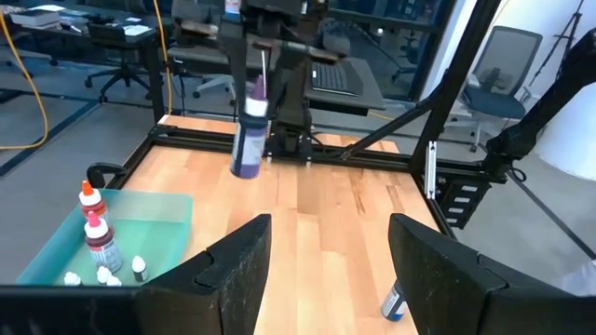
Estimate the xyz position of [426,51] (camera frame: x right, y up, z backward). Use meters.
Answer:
(1.511, 1.432, -3.609)

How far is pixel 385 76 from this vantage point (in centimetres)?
377.3

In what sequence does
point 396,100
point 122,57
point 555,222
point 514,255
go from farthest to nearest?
point 396,100 > point 122,57 > point 555,222 > point 514,255

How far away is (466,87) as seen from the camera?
3.041 meters

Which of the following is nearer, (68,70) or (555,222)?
(555,222)

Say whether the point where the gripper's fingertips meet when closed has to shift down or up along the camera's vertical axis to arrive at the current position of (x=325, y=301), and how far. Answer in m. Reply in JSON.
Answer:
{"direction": "down", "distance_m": 0.201}

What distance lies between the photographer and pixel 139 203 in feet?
1.848

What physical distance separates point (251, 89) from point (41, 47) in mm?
4056

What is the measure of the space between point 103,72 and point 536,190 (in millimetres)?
4124

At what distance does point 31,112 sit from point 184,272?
3202 millimetres

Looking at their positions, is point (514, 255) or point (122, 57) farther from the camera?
point (122, 57)

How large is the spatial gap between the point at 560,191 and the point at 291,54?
3160 millimetres

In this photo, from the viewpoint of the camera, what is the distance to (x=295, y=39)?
31.5 cm

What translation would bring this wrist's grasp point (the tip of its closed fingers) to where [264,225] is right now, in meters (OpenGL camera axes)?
(-0.021, 0.003, 0.019)

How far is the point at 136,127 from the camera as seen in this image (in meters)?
2.431

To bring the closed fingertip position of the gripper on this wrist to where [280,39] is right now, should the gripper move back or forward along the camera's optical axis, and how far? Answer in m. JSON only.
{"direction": "forward", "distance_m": 0.207}

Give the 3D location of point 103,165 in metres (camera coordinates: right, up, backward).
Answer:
(-0.424, 0.011, -0.644)

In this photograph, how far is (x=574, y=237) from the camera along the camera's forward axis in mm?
2050

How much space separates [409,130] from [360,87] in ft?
5.651

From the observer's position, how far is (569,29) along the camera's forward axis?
2.857 metres

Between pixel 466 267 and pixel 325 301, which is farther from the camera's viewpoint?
pixel 325 301

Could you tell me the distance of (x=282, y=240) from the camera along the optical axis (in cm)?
59.8

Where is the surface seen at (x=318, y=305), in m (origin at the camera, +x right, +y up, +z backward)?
(0.029, -0.223, -0.494)

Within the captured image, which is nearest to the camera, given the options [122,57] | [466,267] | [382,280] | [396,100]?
[466,267]

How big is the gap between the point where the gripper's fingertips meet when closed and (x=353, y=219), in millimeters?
584

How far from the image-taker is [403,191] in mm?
793

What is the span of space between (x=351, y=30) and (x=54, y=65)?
330.2 centimetres
